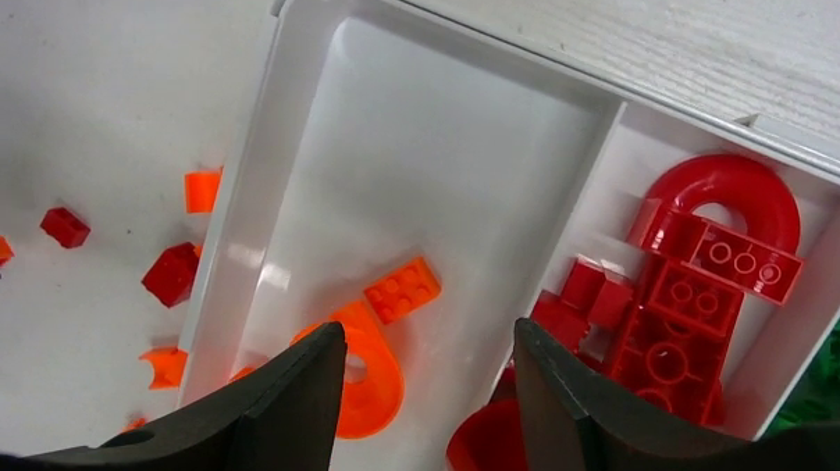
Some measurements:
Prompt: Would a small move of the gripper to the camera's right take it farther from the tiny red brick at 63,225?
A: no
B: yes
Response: B

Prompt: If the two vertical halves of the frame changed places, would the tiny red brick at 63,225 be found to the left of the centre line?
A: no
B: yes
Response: A

